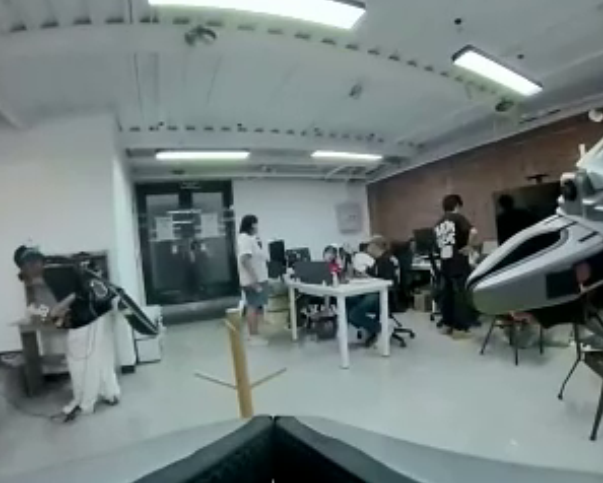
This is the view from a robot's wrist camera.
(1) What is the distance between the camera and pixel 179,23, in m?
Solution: 1.942 m
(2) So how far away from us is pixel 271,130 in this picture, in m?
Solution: 4.271 m
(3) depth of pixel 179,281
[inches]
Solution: 189.3 in
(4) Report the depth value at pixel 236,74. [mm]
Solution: 2759 mm
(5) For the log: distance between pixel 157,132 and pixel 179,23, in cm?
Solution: 196.7 cm
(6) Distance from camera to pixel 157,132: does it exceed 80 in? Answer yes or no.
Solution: Yes
